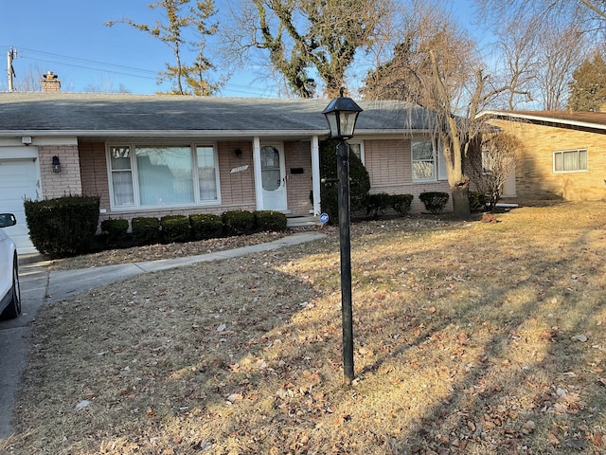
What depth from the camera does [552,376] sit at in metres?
3.21

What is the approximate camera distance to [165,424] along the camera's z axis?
286cm

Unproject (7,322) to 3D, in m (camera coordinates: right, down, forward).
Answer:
(-3.34, 1.07, 4.94)

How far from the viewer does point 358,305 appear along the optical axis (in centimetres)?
496

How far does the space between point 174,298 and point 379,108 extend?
38.7 ft

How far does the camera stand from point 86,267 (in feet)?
26.3

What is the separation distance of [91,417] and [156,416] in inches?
17.6

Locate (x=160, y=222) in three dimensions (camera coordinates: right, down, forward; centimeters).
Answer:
(-339, -12, 1041)

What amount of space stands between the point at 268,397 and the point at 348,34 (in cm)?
2519

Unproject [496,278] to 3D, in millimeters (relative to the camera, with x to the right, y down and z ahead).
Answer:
(2557, 669, 5777)

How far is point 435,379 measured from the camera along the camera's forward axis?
10.7ft

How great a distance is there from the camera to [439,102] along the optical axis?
36.3 ft

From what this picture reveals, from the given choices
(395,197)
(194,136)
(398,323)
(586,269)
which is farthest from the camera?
(395,197)

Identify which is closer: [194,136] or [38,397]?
[38,397]

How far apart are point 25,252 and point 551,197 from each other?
18769mm

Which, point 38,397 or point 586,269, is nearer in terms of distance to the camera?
point 38,397

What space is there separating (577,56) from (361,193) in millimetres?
10120

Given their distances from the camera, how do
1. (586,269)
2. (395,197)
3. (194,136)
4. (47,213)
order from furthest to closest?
(395,197), (194,136), (47,213), (586,269)

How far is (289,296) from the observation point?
18.0 feet

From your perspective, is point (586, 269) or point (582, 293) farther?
point (586, 269)

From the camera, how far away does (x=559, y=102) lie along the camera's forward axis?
2808cm

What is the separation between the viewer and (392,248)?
26.5ft

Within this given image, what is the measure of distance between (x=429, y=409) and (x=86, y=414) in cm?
232
